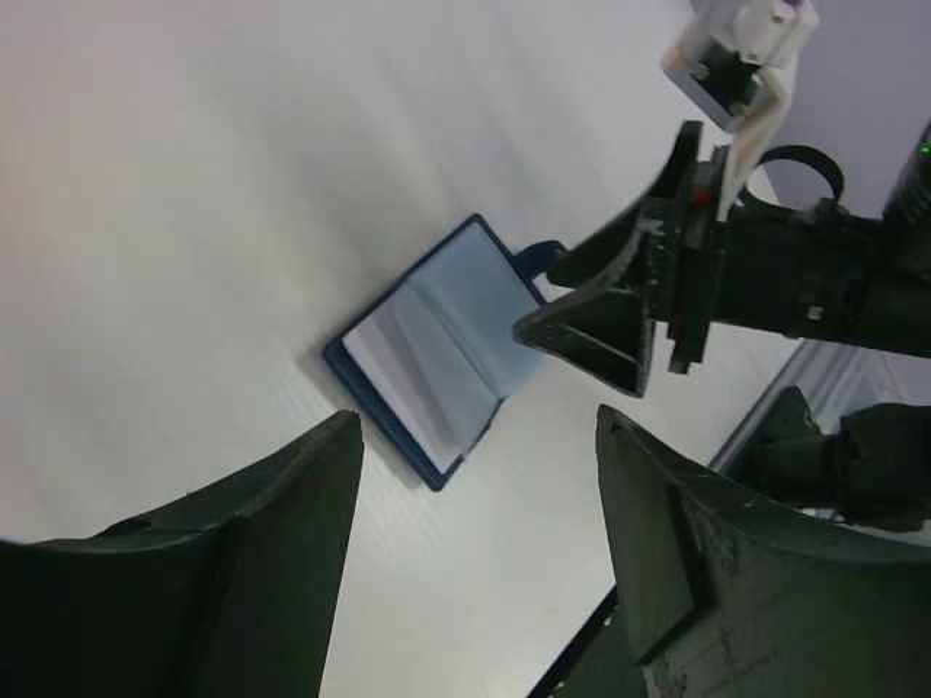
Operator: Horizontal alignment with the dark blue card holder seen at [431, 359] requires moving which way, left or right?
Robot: Left.
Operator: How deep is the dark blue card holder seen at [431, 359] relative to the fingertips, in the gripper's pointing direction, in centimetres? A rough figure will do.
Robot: 13 centimetres.
